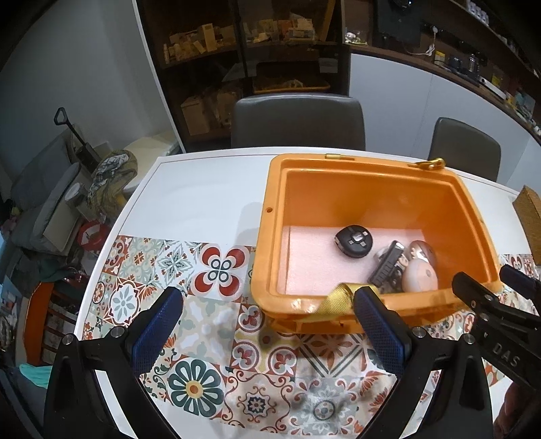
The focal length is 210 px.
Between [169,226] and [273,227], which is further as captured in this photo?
[169,226]

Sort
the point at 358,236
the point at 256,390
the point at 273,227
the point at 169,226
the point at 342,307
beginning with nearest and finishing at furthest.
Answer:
the point at 342,307 < the point at 273,227 < the point at 256,390 < the point at 358,236 < the point at 169,226

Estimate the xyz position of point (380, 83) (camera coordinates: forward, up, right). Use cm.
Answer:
(58.9, 59.0, 45.0)

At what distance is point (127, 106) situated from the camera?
1.069 meters

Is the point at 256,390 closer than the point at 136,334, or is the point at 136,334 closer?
the point at 136,334

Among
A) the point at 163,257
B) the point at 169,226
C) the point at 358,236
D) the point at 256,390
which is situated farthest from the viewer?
the point at 169,226

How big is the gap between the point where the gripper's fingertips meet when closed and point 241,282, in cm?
19.7

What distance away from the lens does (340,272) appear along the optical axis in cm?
29.8

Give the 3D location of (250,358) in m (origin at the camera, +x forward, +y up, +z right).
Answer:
(0.248, -0.177, -0.024)

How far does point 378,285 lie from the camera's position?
0.251m

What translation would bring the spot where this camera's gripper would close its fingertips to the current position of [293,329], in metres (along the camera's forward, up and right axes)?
(0.121, -0.097, 0.034)

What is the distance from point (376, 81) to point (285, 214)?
0.782 metres

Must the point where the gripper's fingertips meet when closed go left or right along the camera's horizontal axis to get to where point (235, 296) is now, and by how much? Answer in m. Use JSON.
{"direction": "left", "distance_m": 0.050}

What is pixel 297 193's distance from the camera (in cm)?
28.7

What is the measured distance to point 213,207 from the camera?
0.417 metres

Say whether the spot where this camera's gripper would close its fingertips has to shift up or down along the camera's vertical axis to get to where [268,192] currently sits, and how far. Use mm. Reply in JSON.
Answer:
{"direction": "up", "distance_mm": 74}

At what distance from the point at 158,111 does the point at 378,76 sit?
1.367 m

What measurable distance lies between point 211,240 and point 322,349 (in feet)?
0.856

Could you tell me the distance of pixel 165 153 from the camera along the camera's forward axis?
3.504 ft

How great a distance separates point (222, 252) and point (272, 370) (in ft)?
0.690

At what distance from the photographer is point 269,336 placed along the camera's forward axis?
0.867 ft

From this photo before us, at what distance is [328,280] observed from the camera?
11.54 inches

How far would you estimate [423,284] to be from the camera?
21.1 cm

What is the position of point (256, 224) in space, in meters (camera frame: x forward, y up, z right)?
(0.381, 0.011, -0.021)

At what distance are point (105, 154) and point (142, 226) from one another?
1.639 m

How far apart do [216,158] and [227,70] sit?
3.668ft
